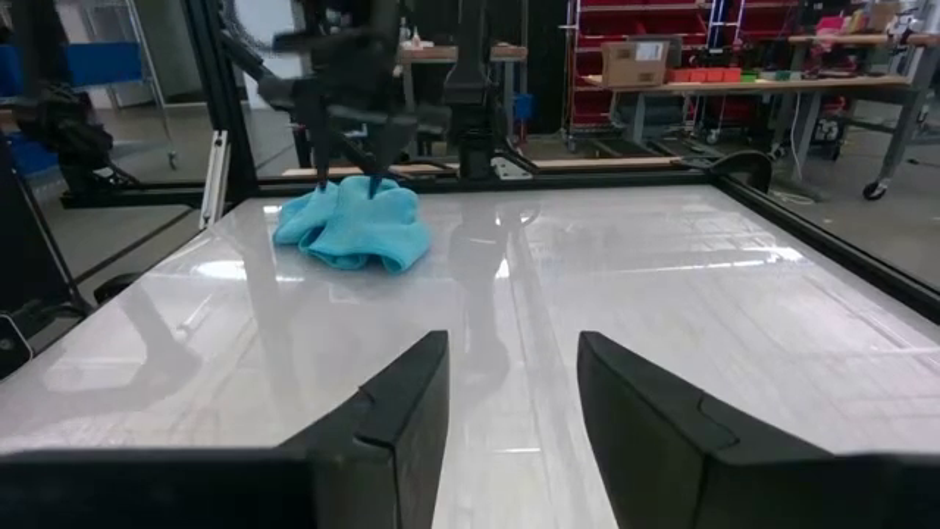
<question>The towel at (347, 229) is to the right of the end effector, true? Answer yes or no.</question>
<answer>no</answer>
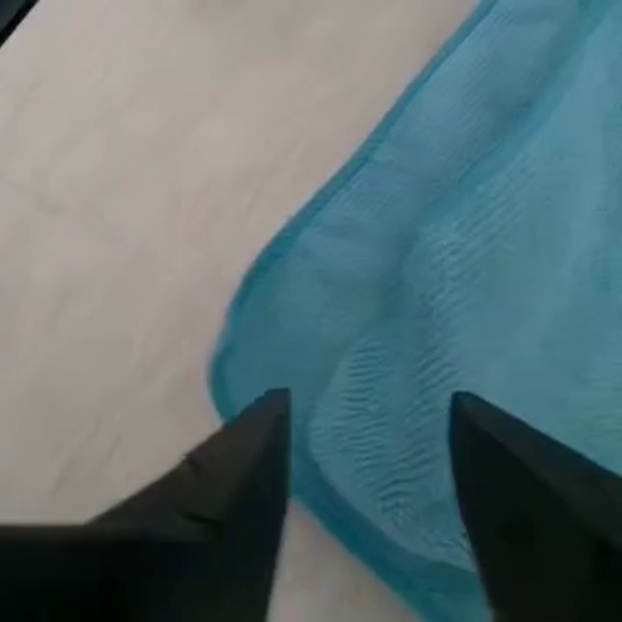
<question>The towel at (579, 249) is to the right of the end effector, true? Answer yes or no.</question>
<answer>yes</answer>
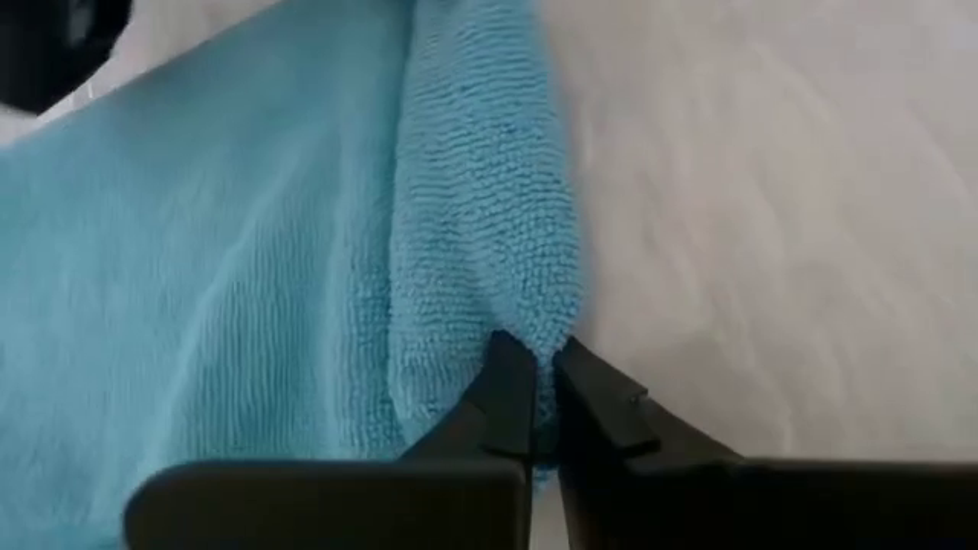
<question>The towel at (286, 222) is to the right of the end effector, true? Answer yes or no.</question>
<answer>no</answer>
